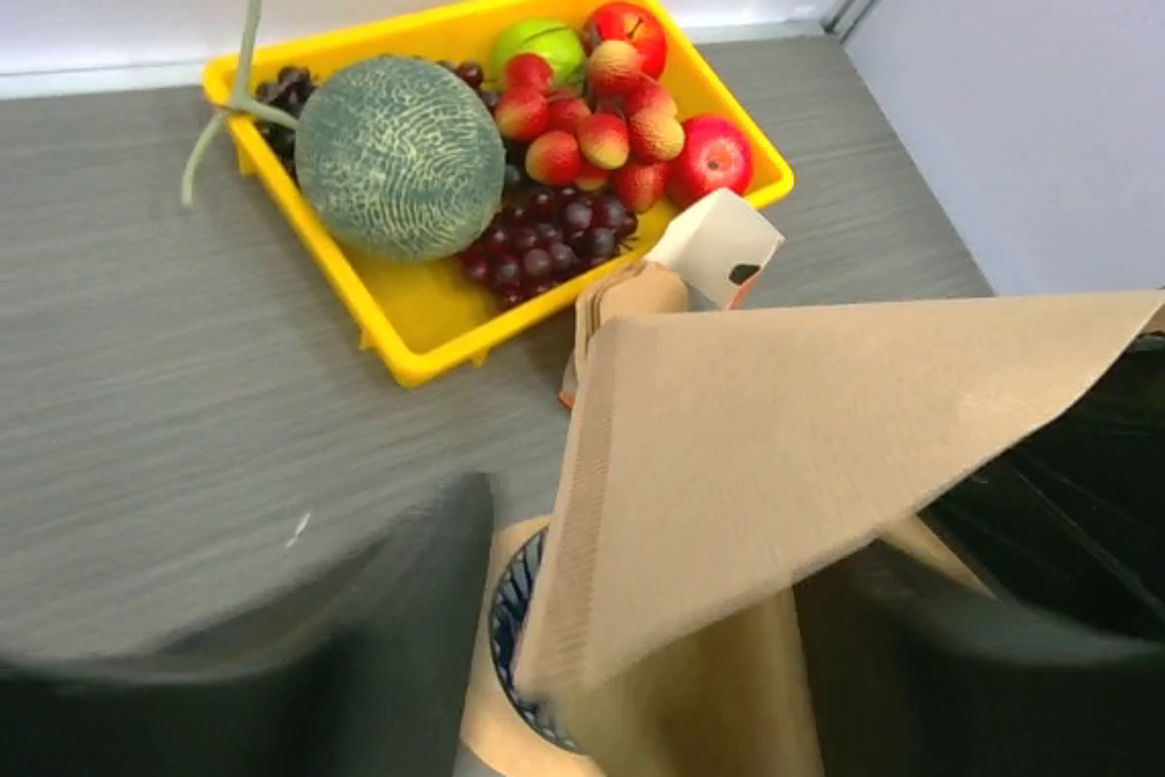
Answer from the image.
I'd like to know the width of the green melon. Give it in cm.
11.5 cm wide.

Calculate the distance from the yellow tray near <423, 319> to the green melon near <396, 141>. Give it in cm.
Approximately 14.8 cm.

